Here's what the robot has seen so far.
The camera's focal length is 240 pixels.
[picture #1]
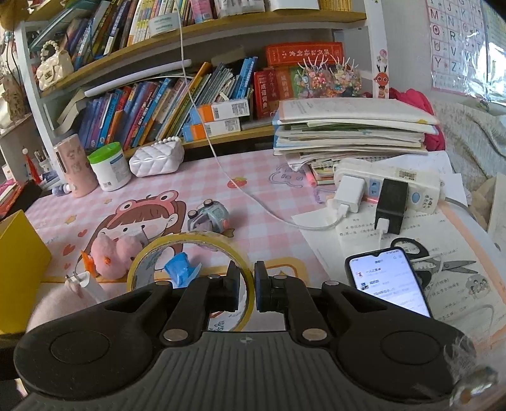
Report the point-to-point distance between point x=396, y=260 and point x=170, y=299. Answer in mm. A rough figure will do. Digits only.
235

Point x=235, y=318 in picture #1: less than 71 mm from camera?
No

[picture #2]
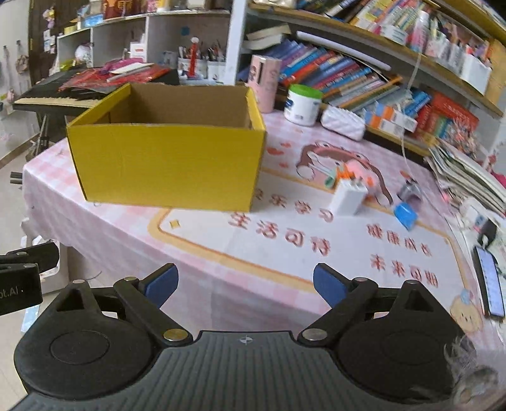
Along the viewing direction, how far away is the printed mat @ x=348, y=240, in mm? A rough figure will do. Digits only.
309

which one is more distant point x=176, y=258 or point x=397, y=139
point x=397, y=139

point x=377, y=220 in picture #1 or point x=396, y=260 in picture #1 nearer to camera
point x=396, y=260 in picture #1

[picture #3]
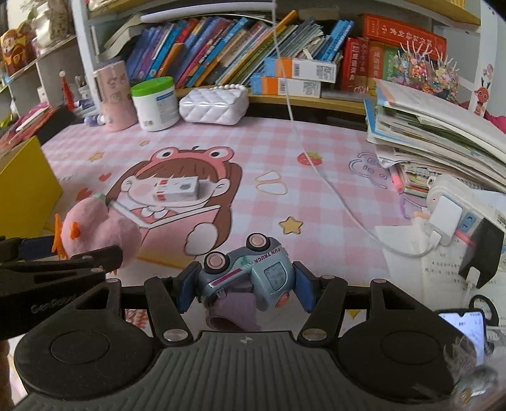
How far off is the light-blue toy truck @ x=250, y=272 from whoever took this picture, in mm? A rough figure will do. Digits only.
120

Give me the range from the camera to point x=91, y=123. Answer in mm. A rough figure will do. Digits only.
535

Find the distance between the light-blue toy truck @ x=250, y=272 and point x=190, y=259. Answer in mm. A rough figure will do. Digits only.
127

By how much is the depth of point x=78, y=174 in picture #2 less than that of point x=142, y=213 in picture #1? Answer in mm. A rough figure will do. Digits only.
165

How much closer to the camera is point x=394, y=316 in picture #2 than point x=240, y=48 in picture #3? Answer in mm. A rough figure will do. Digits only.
398

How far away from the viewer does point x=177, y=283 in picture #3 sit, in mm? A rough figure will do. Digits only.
101

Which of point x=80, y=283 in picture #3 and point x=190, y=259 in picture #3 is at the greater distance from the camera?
point x=190, y=259 in picture #3

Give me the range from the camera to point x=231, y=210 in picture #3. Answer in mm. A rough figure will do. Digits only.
279

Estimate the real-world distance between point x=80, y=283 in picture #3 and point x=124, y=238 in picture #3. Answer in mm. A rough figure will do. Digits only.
85

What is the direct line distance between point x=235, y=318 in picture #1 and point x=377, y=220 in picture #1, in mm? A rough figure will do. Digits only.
227

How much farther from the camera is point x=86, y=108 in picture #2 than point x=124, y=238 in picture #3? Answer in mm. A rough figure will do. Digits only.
387

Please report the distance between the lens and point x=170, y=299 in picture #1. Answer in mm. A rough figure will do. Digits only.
82

